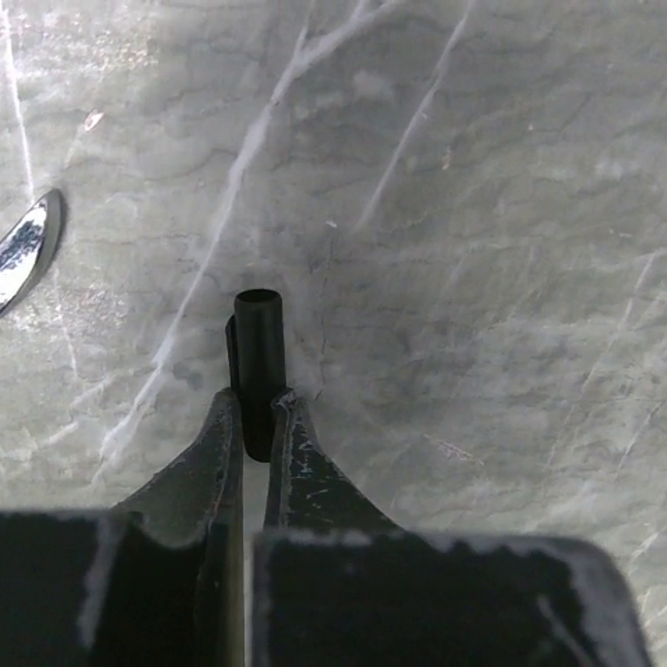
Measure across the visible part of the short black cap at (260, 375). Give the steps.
True size ~ 1.3 cm
Edge pixels: (231, 377), (286, 374)
Size in pixels = sqrt((286 - 231)**2 + (377 - 374)**2) = 55 px
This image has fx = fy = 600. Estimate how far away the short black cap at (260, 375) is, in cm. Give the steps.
Depth = focal length * true size / size in pixels = 600 * 1.3 / 55 = 14.2 cm
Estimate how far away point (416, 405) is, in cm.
15.9
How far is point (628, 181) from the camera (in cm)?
14.1
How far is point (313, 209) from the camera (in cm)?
13.6
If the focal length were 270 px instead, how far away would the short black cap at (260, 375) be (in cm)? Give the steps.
Depth = focal length * true size / size in pixels = 270 * 1.3 / 55 = 6.4 cm
